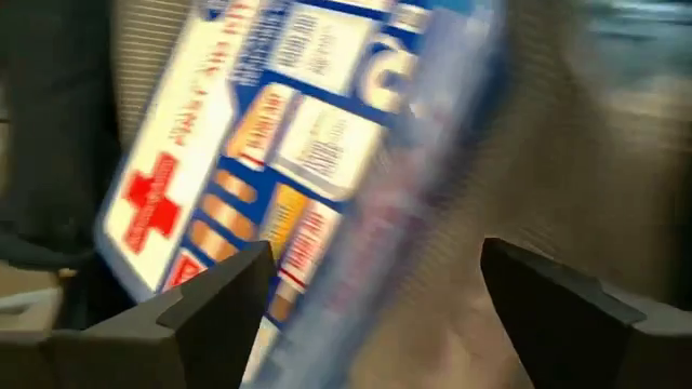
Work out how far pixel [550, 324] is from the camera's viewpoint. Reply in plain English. I'd say 76 mm.
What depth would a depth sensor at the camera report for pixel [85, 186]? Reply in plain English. Around 238 mm.
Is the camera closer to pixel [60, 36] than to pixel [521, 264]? no
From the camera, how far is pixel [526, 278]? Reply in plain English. Around 84 mm.
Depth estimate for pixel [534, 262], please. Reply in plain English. Around 86 mm.
